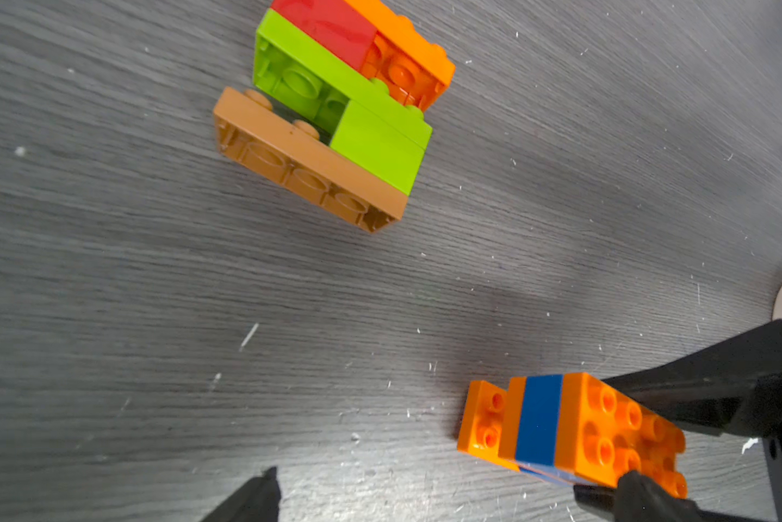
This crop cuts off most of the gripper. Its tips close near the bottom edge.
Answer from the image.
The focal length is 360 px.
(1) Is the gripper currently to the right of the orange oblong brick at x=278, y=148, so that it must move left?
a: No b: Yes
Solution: b
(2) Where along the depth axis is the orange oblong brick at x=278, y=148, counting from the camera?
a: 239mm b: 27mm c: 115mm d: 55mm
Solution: c
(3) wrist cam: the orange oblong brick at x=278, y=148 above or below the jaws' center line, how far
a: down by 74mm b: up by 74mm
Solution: b
